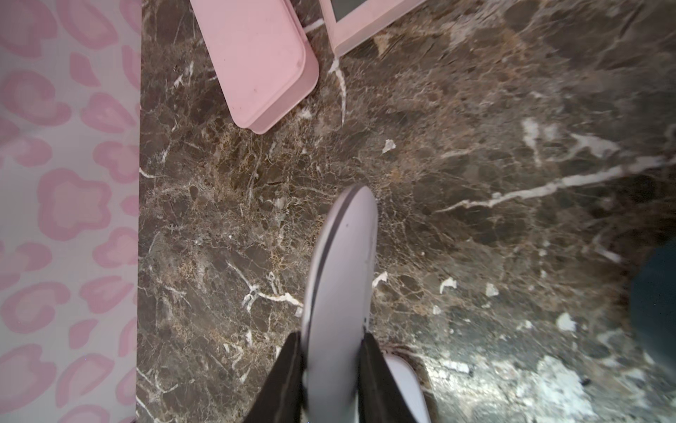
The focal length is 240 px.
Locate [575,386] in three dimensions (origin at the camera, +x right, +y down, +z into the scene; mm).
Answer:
(138, 92, 132)

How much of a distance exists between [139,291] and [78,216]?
0.128m

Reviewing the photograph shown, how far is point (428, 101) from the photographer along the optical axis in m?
0.166

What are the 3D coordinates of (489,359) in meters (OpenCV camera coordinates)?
(0.102, 0.089, 0.151)

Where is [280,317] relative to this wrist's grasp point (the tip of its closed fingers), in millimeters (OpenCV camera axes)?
(-48, 46, 134)

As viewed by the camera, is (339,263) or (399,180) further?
(399,180)

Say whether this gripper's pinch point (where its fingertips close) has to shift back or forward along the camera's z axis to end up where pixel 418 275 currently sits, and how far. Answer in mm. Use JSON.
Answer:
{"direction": "forward", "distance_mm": 75}

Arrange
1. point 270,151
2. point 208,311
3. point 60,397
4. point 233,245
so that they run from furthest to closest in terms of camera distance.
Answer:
point 60,397 > point 208,311 > point 233,245 > point 270,151

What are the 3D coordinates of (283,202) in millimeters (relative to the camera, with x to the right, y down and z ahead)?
(-44, -8, 226)

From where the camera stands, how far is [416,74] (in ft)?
0.557

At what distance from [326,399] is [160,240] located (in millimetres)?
338

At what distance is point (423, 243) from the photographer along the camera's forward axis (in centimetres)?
16.9

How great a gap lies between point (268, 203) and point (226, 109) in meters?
0.115

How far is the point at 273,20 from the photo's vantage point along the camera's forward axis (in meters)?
0.190

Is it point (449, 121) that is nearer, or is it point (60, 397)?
point (449, 121)

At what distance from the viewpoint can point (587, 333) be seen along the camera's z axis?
130mm

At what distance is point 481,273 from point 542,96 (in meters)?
0.105

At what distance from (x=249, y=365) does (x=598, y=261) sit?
289mm

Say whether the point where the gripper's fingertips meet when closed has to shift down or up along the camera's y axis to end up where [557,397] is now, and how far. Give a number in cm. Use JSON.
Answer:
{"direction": "down", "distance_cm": 5.0}

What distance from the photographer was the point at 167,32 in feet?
1.026

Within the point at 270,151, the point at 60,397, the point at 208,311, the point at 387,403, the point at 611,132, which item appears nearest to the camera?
the point at 387,403

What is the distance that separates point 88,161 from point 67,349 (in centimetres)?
25.1

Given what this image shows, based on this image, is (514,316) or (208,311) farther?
(208,311)

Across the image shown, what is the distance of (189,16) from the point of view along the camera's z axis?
0.291m

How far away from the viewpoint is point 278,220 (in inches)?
9.01

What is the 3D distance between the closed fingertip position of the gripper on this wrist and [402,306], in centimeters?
9.8

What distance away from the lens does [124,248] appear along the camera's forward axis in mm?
384
